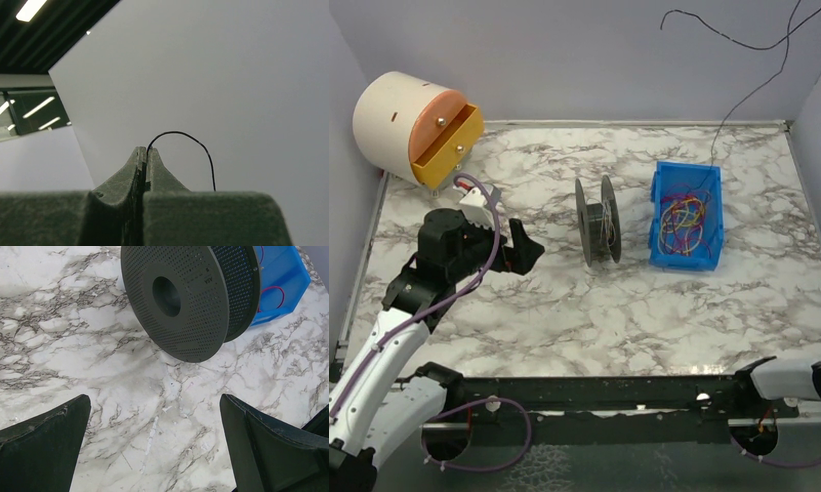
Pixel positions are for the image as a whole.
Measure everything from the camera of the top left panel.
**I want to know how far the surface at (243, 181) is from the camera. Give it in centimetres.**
62cm

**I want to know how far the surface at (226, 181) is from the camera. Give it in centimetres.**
65cm

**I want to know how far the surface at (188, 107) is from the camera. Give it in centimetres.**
68cm

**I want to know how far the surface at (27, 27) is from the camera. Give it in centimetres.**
245cm

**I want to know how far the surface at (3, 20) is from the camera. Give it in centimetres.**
225cm

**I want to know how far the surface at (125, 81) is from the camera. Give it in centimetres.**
80cm

